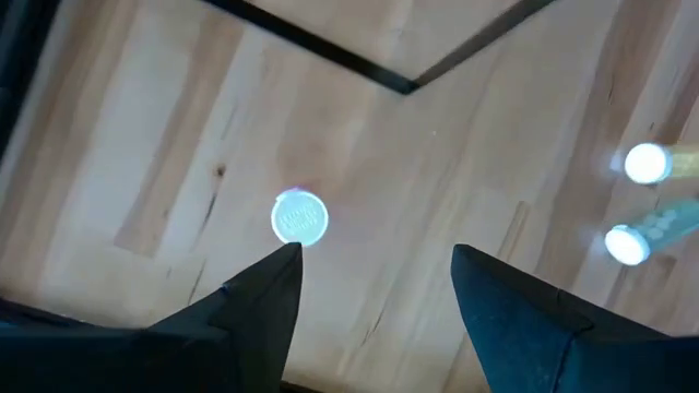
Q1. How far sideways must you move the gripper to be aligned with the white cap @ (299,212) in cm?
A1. left by 3.5 cm

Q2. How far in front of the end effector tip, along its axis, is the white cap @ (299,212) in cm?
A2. 6.0 cm

